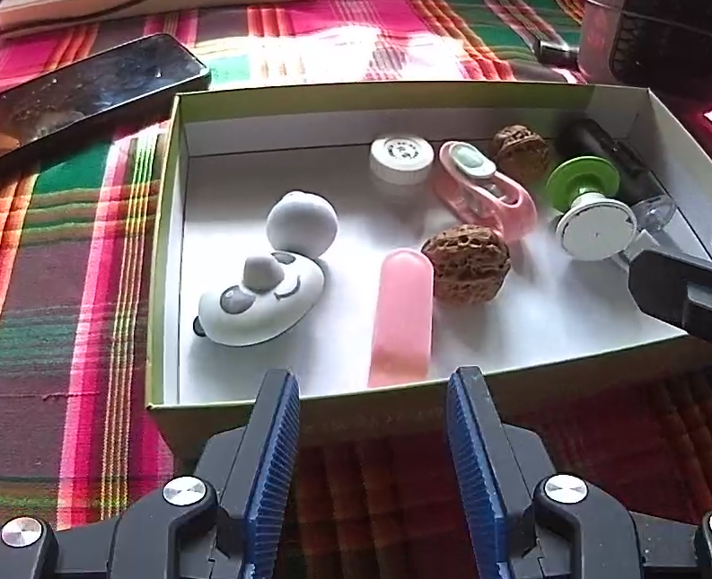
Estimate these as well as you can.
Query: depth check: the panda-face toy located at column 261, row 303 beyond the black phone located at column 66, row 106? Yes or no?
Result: No.
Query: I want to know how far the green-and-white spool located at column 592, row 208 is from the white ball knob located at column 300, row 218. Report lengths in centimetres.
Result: roughly 11.2 cm
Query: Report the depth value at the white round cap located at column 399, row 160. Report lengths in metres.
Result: Maybe 0.222 m.
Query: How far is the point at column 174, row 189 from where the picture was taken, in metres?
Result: About 0.200 m from the camera.
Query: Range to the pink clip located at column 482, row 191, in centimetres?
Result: The pink clip located at column 482, row 191 sits about 21.2 cm away.
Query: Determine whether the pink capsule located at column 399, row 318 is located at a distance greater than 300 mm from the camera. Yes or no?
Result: No.
